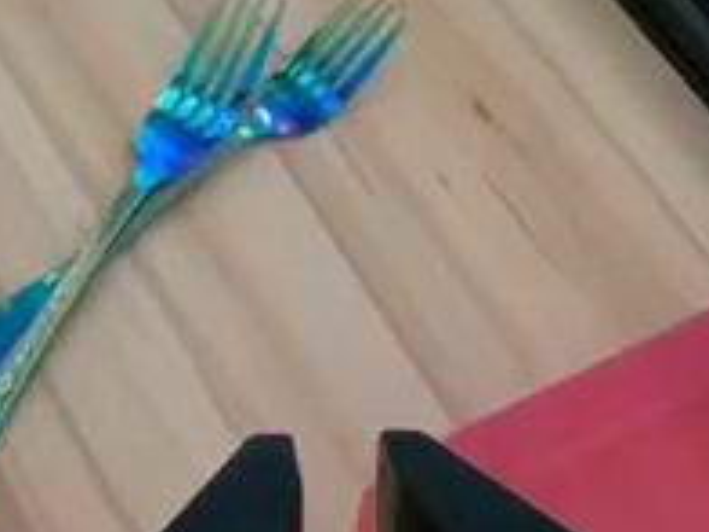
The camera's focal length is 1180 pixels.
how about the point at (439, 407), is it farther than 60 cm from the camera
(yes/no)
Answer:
no
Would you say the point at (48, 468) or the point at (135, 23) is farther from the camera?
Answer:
The point at (135, 23) is further away.
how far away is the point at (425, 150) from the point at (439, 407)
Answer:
Straight line: 8.4 cm.
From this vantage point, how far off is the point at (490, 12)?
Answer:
39.8 cm from the camera.
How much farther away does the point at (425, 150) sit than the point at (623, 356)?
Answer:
Estimated 5.4 cm.
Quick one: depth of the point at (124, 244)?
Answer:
Roughly 34.7 cm.
